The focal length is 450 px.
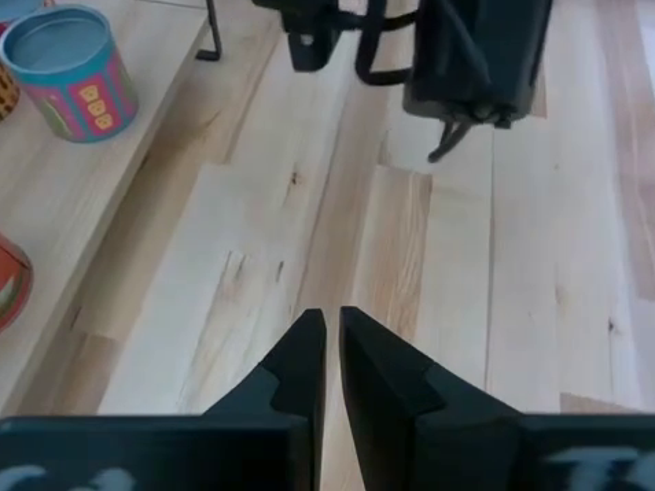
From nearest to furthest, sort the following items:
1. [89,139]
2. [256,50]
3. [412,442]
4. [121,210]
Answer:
[412,442] < [89,139] < [121,210] < [256,50]

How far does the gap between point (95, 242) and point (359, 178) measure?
19.0 centimetres

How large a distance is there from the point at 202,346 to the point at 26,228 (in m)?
0.128

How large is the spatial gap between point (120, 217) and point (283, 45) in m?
0.222

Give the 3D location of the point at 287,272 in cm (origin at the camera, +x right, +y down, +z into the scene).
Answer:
(-2.8, 1.8, 30.0)

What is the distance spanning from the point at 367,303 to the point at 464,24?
0.553 ft

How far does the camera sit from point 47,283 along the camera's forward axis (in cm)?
23.7

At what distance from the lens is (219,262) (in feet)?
0.982

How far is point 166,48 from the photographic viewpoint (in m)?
0.334

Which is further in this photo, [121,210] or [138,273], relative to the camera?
[121,210]

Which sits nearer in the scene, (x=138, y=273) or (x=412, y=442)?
(x=412, y=442)

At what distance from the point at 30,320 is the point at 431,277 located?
24.3 cm

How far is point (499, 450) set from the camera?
0.041 m

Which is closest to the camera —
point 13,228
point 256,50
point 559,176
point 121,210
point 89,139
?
point 13,228

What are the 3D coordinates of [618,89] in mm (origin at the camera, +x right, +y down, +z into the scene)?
(250, -134, 404)

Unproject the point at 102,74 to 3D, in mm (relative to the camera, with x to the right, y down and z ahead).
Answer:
(-136, -104, 258)

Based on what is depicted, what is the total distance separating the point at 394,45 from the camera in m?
0.418

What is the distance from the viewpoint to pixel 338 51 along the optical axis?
41.0 cm

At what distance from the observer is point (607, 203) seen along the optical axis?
344 millimetres

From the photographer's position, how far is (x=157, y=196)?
1.056ft

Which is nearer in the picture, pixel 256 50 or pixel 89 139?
pixel 89 139

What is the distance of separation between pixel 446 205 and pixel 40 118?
0.972 ft

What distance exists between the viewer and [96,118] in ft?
0.898
